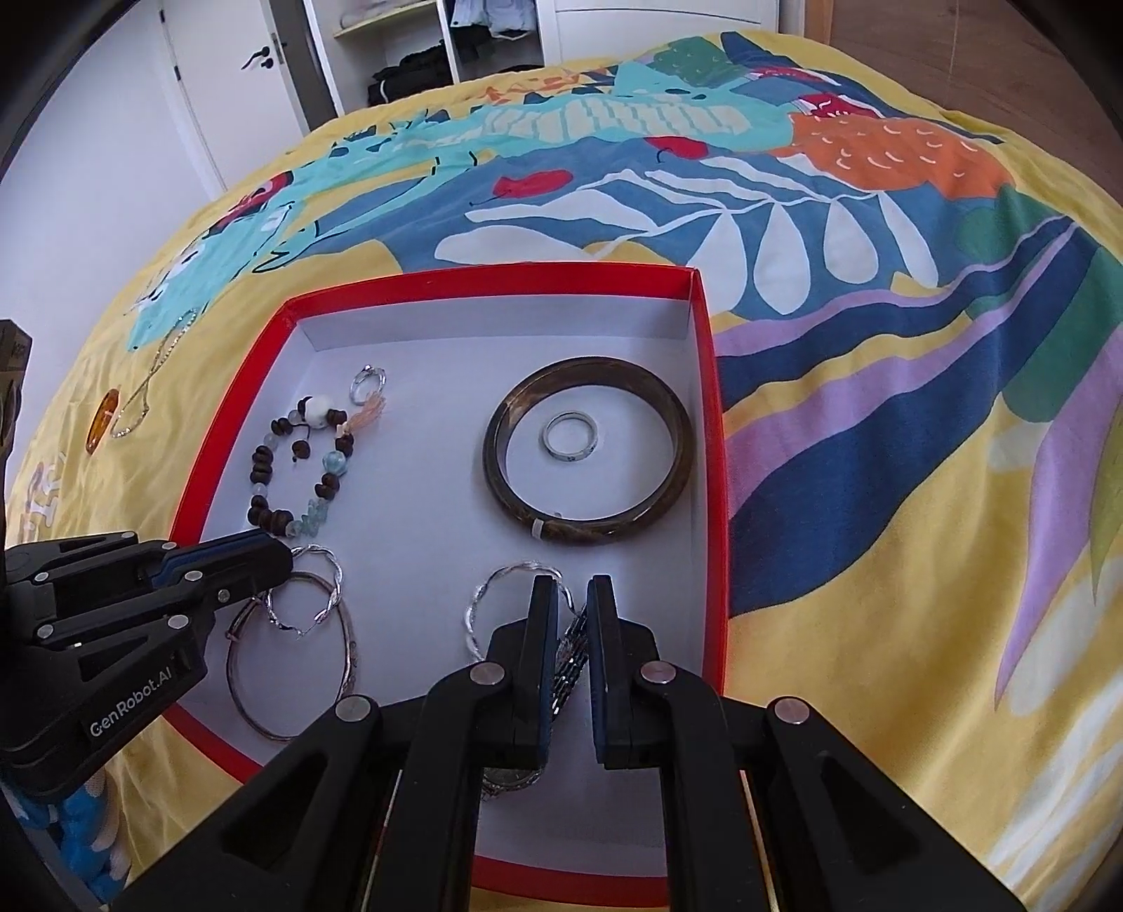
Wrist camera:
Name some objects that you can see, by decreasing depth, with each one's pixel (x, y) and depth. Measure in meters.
1. beaded bracelet: [311, 412], 0.172 m
2. brown bangle: [632, 378], 0.165 m
3. red and white box: [413, 525], 0.153 m

